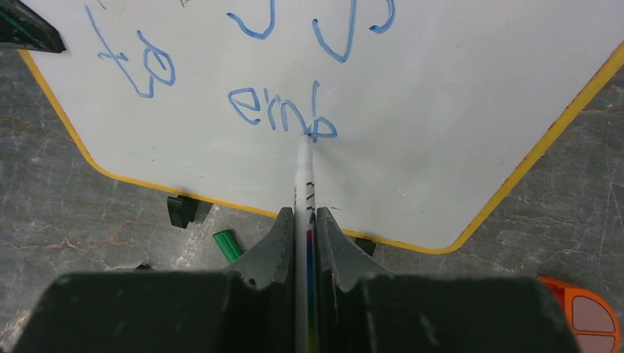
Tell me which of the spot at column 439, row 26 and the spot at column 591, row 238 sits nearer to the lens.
The spot at column 439, row 26.

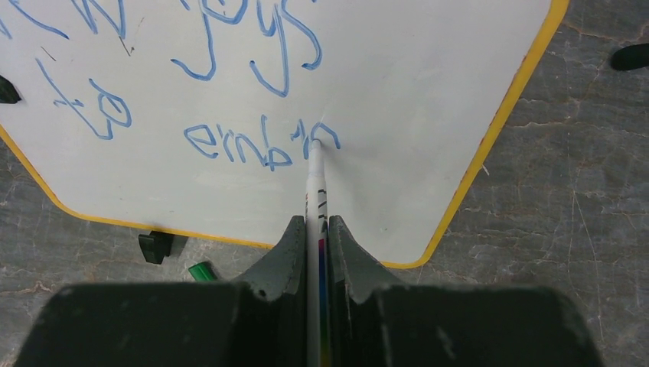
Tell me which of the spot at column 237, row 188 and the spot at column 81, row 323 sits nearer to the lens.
The spot at column 81, row 323.

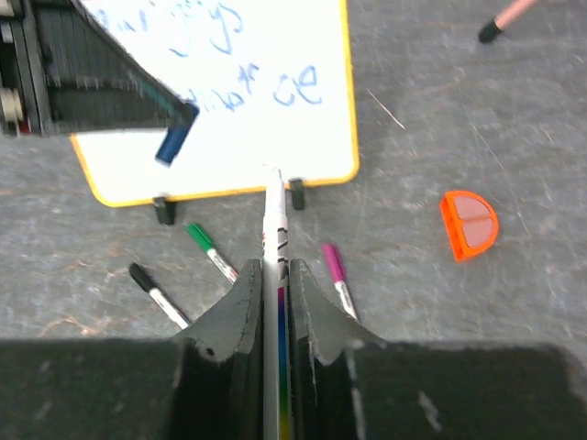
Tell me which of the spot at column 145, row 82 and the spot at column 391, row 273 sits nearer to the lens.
The spot at column 145, row 82.

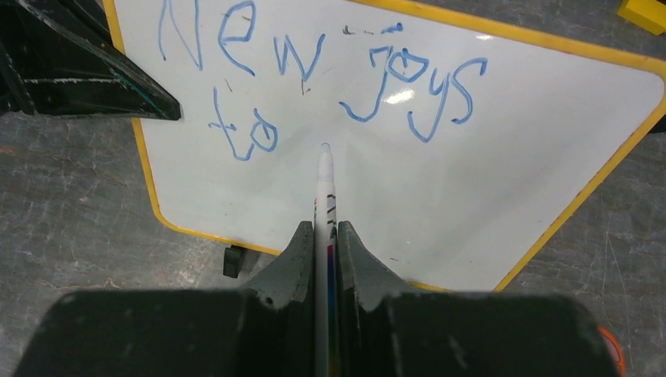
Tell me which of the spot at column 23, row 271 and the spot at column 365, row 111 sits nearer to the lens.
The spot at column 365, row 111.

